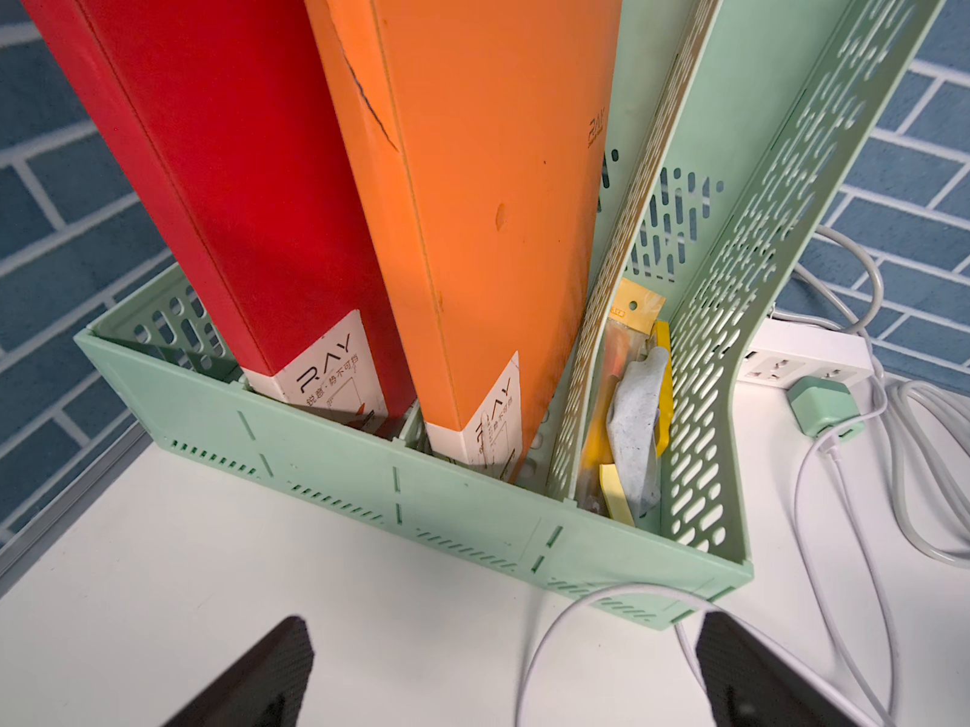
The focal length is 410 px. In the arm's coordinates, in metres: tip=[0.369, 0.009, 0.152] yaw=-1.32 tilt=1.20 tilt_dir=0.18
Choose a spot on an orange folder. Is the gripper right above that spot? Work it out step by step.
Orange folder: pixel (471, 86)
Spot straight below the gripper: (452, 699)
Offset right in the picture ≈ -0.023 m, after correcting for the viewing angle (in raw pixels, the point is right of the landing spot)
Offset up in the picture ≈ 0.124 m
Picture right, in the arm's axes = (cos(yaw), sin(yaw)) = (cos(-1.32), sin(-1.32)) = (0.248, -0.969)
Picture up, in the arm's axes = (-sin(yaw), cos(yaw)) = (0.969, 0.248)
Move = offset right × picture right + offset up × picture up = -0.023 × (0.248, -0.969) + 0.124 × (0.969, 0.248) = (0.114, 0.053) m
Target = tip + move = (0.369, 0.009) + (0.114, 0.053) = (0.483, 0.062) m
Distance to move = √(0.114² + 0.053²) = 0.126 m
Lined up (within 0.02 m)? 0.126 ≥ 0.02, so no
